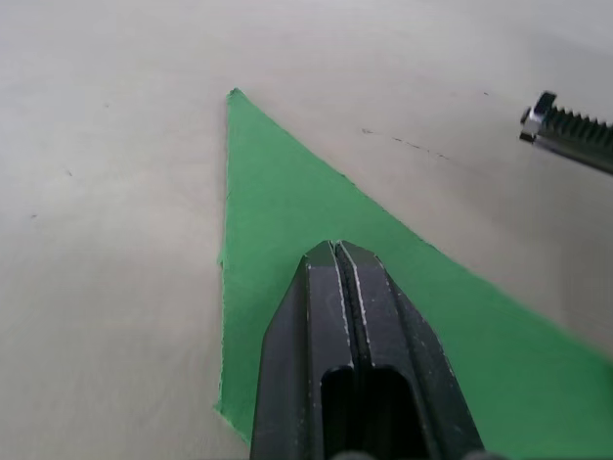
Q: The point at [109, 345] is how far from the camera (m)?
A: Roughly 0.091 m from the viewpoint.
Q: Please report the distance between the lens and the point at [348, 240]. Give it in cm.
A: About 10.7 cm.
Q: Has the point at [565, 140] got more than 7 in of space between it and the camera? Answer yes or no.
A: No
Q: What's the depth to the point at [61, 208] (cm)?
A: It's 11.1 cm away.
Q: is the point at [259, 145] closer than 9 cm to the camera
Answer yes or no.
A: No
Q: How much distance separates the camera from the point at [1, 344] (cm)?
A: Estimated at 8.8 cm.
